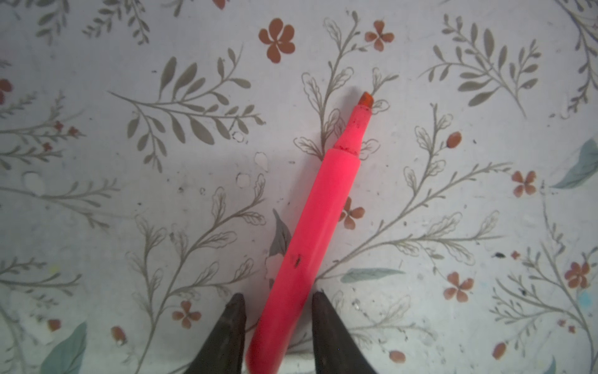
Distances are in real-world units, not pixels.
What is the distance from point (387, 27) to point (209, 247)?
0.123 m

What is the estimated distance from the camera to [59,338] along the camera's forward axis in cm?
9.8

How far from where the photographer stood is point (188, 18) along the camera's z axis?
0.093 m

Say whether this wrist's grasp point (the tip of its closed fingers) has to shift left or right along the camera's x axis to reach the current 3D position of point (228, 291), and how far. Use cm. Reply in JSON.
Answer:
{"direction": "left", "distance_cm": 2.4}

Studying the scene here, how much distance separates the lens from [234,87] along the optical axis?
94 millimetres

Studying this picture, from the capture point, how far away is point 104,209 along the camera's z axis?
3.76 inches

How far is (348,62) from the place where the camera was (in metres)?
0.094

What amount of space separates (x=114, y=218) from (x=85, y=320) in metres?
0.047

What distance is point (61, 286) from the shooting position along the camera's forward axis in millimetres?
97

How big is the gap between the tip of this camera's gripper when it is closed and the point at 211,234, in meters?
0.043

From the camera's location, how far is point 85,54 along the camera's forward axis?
93 millimetres

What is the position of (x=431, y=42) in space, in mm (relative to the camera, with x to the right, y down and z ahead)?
(68, -60, 94)

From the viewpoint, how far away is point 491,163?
9.7 cm

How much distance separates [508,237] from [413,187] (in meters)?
0.050

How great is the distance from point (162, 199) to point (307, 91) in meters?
0.080

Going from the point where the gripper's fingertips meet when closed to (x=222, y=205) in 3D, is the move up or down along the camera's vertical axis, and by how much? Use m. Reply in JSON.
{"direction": "up", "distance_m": 0.042}

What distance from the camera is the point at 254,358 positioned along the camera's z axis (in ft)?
0.290

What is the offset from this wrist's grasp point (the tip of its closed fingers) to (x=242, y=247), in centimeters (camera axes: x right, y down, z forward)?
(-1.7, -2.4, 0.3)

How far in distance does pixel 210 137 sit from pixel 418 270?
0.113 meters

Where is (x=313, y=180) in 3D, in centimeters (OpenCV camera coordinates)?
(1.5, -0.2, 9.6)

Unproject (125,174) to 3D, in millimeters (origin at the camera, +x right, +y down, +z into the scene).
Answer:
(-71, -4, 95)
